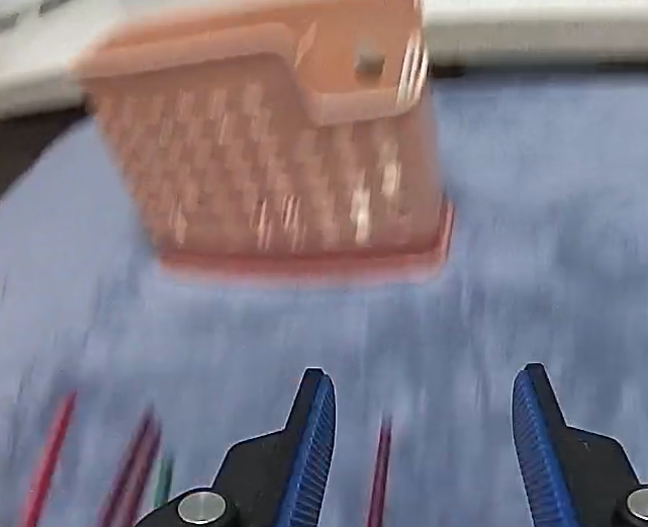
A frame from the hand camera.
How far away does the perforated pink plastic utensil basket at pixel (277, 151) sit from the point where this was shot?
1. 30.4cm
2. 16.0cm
1.
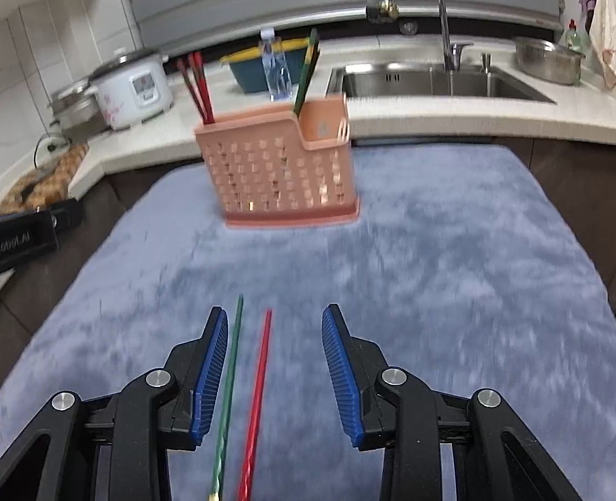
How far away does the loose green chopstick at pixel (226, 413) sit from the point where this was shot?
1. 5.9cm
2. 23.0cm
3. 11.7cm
2.
